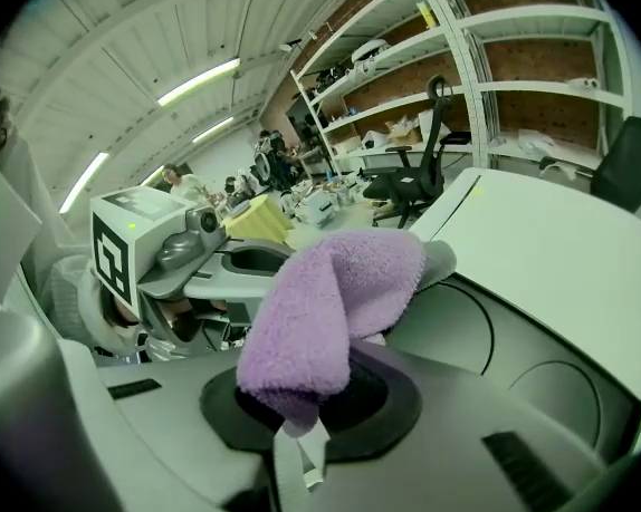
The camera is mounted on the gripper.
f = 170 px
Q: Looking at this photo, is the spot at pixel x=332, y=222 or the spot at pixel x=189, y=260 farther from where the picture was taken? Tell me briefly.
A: The spot at pixel x=332, y=222 is further away.
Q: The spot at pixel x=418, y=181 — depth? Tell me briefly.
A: Approximately 1.10 m.
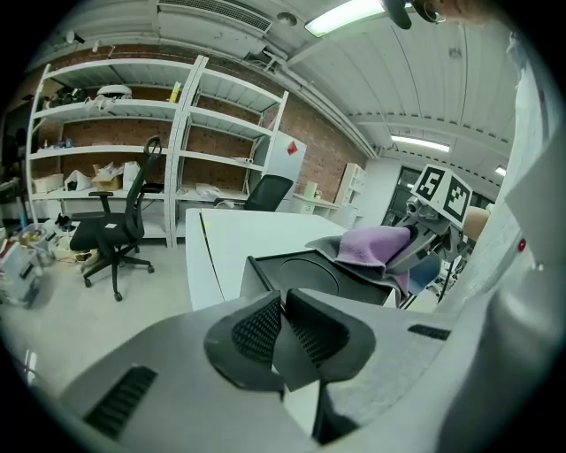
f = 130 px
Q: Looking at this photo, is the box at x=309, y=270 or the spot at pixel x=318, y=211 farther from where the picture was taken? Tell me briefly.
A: The spot at pixel x=318, y=211 is further away.
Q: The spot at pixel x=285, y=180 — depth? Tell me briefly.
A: Approximately 1.13 m.
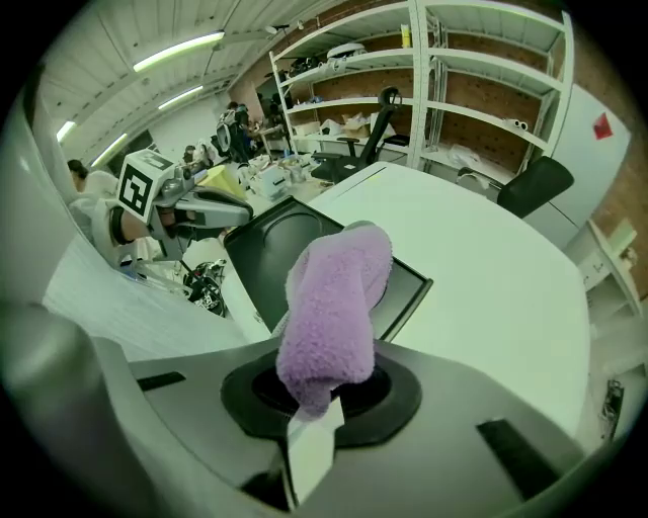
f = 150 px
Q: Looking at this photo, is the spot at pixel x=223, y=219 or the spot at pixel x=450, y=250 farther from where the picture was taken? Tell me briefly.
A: The spot at pixel x=450, y=250 is further away.
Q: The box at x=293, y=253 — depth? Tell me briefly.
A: Approximately 0.19 m.
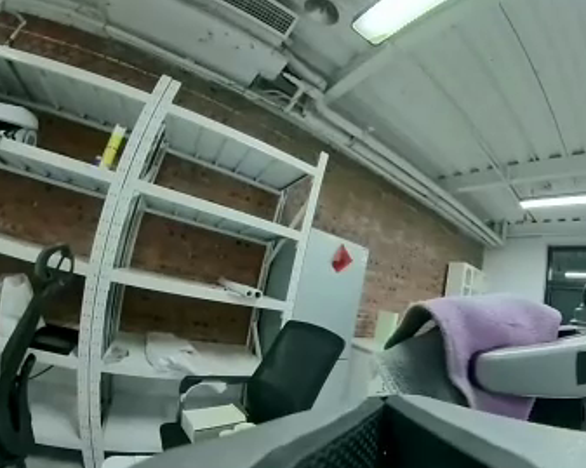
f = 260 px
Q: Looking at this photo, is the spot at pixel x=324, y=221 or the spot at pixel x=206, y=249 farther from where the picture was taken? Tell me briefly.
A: The spot at pixel x=324, y=221 is further away.
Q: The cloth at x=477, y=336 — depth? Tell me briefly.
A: Approximately 0.12 m.
